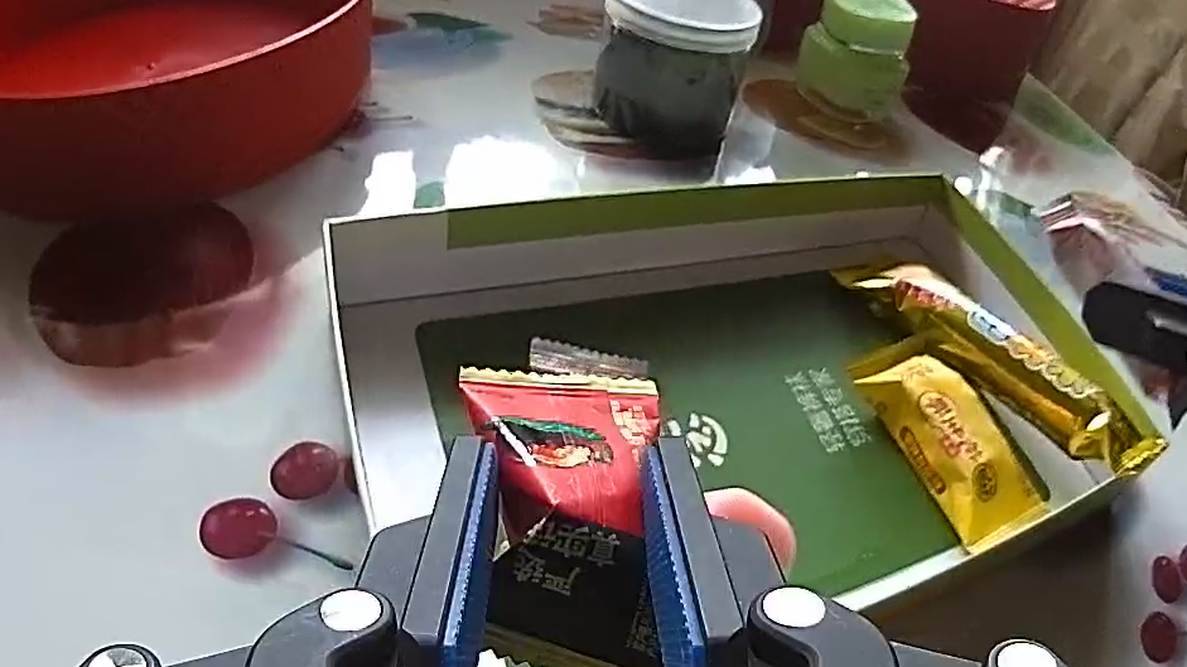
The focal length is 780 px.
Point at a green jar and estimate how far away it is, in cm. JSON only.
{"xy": [857, 48], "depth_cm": 37.1}
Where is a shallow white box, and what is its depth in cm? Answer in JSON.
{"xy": [391, 349], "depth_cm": 23.3}
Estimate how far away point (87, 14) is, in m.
0.357
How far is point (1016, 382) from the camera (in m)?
0.226
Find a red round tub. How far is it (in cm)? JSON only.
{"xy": [152, 59], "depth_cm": 33.8}
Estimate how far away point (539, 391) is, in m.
0.135
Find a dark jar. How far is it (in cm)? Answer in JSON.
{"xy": [674, 59], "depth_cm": 32.8}
